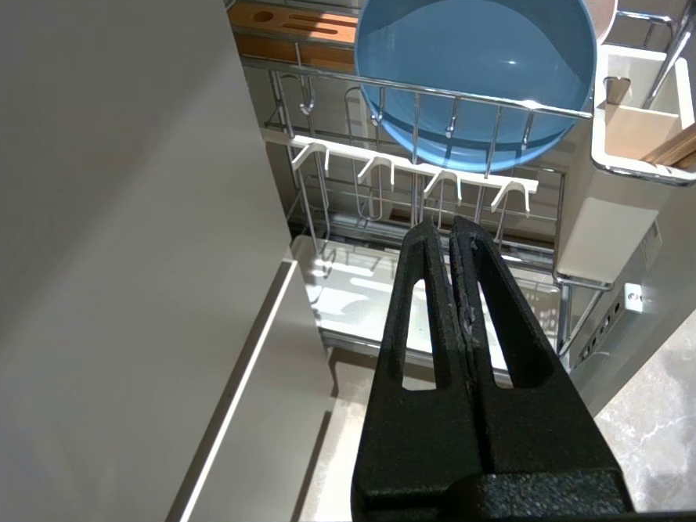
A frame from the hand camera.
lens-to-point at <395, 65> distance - 44.0 cm
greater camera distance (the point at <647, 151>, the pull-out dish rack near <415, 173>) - the pull-out dish rack near <415, 173>
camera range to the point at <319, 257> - 87.9 cm
